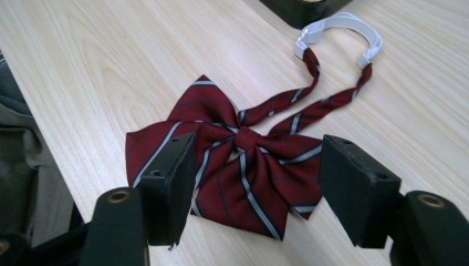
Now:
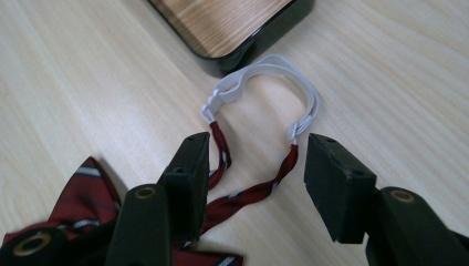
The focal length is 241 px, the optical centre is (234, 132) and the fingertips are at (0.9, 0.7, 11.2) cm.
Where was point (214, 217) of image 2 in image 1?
[310, 117]
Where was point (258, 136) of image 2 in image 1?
[335, 66]
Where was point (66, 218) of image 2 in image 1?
[181, 119]
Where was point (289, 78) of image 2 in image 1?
[354, 29]
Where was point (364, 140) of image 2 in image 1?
[415, 70]
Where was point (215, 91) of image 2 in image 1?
[305, 30]
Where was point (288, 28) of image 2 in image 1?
out of view
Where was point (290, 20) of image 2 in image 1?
out of view
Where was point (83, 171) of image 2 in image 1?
[199, 83]
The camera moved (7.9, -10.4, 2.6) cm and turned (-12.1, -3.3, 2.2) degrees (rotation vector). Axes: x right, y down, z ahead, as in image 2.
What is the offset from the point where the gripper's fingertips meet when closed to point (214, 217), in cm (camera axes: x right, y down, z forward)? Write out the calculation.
Match in image 1: (310, 117)
Lens distortion: small
Without the rotation = (310, 117) rotated by (12.1, 3.3, -2.2) degrees = (327, 60)
Parallax in y = 60 - 217 = -157 px
Pixels from centre = 60 - 132 = -72 px
Depth = (focal length * move down - pixels from centre * move ahead) / parallax = (241 * (-10.4) - (-72) * 2.6) / (-157) = (-2506.4 - (-187.2)) / (-157) = -2319.2 / (-157) = 14.8 cm
Right of the camera = (x - centre x) * depth / focal length = (214 - 234) * 14.8 / 241 = -1.2 cm
Down from the camera = (y - centre y) * depth / focal length = (217 - 132) * 14.8 / 241 = 5.2 cm
Offset = (right, down, depth) - fingertips = (-1.2, 5.2, 14.8) - (0.9, 0.7, 11.2) = (-2.1, 4.5, 3.6) cm
Between the fingers? no
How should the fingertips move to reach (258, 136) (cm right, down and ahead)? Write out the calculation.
Match in image 1: (335, 66)
Lens distortion: small
Without the rotation = (335, 66) rotated by (12.1, 3.3, -2.2) degrees = (358, -1)
Parallax in y = -1 - 136 = -137 px
Pixels from centre = -1 - 132 = -133 px
Depth = (focal length * move down - pixels from centre * move ahead) / parallax = (241 * (-10.4) - (-133) * 2.6) / (-137) = (-2506.4 - (-345.8)) / (-137) = -2160.6 / (-137) = 15.8 cm
Right of the camera = (x - centre x) * depth / focal length = (258 - 234) * 15.8 / 241 = 1.6 cm
Down from the camera = (y - centre y) * depth / focal length = (136 - 132) * 15.8 / 241 = 0.3 cm
Offset = (right, down, depth) - fingertips = (1.6, 0.3, 15.8) - (0.9, 0.7, 11.2) = (0.7, -0.4, 4.6) cm
Between the fingers? no
